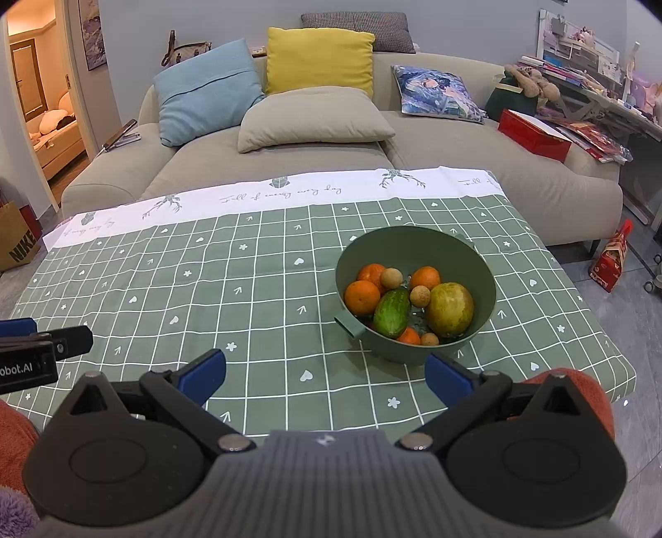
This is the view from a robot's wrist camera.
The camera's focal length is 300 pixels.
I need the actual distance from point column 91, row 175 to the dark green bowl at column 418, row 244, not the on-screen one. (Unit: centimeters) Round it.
approx 97 centimeters
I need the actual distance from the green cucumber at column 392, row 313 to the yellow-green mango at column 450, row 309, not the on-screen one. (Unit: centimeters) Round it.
approx 9 centimeters
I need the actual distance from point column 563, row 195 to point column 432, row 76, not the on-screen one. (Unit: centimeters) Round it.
approx 69 centimeters
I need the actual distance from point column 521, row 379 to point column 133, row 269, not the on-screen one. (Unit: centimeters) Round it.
approx 65 centimeters
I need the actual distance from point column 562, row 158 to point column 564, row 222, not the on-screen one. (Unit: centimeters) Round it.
approx 27 centimeters
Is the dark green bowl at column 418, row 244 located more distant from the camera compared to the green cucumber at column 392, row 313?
Yes
